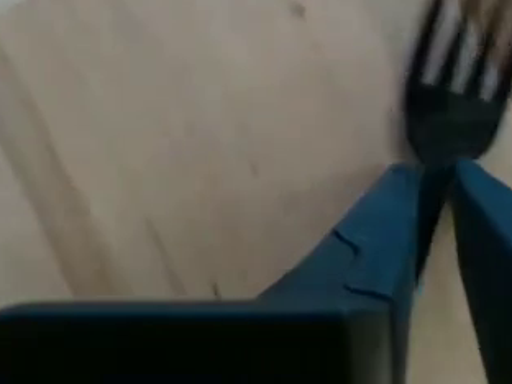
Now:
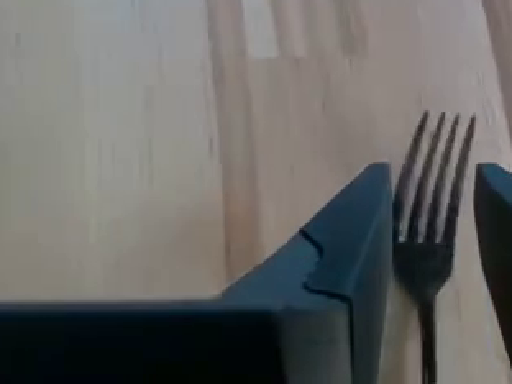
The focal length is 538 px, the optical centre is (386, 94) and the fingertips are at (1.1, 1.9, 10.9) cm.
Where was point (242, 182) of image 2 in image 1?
[49, 183]
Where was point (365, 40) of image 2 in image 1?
out of view
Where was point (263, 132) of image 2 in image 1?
[49, 106]
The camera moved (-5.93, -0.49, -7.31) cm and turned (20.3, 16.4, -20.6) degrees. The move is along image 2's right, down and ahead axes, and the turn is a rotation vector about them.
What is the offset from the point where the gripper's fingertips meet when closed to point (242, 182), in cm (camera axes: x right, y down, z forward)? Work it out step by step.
Same point in image 1: (49, 183)
Lens distortion: small
Corrected for the turn = (49, 183) rotated by (-20.3, -16.4, 20.6) degrees = (-333, 236)
Shift in x = -333 - 242 = -575 px
Pixels from centre = -333 - 386 = -719 px
Depth = (focal length * move right - pixels from centre * move ahead) / shift = (538 * (-5.93) - (-719) * (-7.31)) / (-575) = (-3190.34 - 5255.89) / (-575) = -8446.23 / (-575) = 14.7 cm
Right of the camera = (x - centre x) * depth / focal length = (242 - 386) * 14.7 / 538 = -3.9 cm
Down from the camera = (y - centre y) * depth / focal length = (182 - 94) * 14.7 / 538 = 2.4 cm
Offset = (right, down, depth) - fingertips = (-3.9, 2.4, 14.7) - (1.1, 1.9, 10.9) = (-5.0, 0.5, 3.8) cm
Is that point where the fingertips would close? no
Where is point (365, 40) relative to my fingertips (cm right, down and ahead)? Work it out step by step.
Same point in image 1: out of view, so can't triangulate
Depth by eye ~ 17.2 cm
Right of the camera = (x - centre x) * depth / focal length = (365 - 386) * 17.2 / 538 = -0.7 cm
Down from the camera = (y - centre y) * depth / focal length = (40 - 94) * 17.2 / 538 = -1.7 cm
Offset = (right, down, depth) - fingertips = (-0.7, -1.7, 17.2) - (1.1, 1.9, 10.9) = (-1.8, -3.6, 6.3) cm
Is that point where the fingertips would close? no
